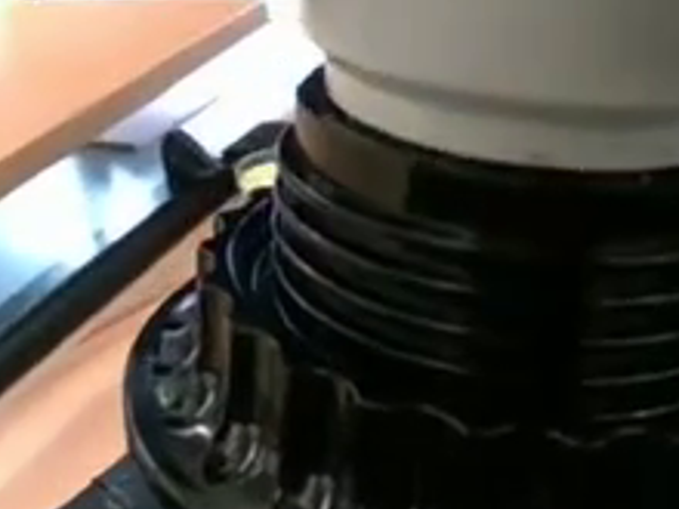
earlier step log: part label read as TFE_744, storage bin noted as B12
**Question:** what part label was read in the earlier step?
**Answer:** TFE_744

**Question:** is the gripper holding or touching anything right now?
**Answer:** i can't tell, since no fingers or jaws can be clearly made out in this view.

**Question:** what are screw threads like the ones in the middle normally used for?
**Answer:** they let parts be screwed together and held tight.

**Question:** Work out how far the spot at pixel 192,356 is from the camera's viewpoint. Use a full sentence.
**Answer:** The camera depth at the spot at pixel 192,356 is 7.7 cm.

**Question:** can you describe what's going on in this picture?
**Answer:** it's a blurry close-up of a shiny black threaded part with a wavy-edged black ring around its lower end, and a smooth off-white piece sits on top. behind it there's a light wooden surface, a dark bar running diagonally and a bright patch of glare on the left.

